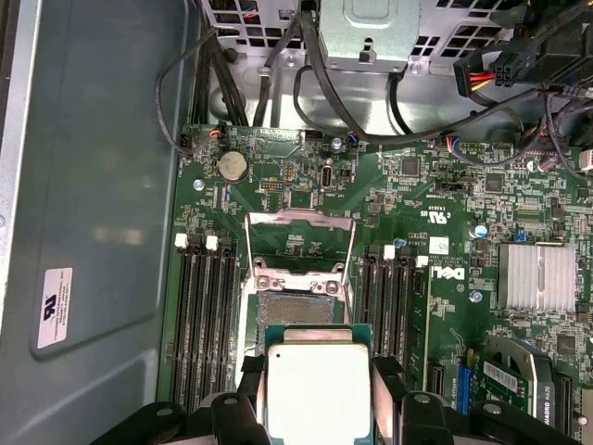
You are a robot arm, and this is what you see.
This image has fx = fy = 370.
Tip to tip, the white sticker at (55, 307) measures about 30 mm.
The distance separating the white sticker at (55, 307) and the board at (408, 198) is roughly 211 mm.
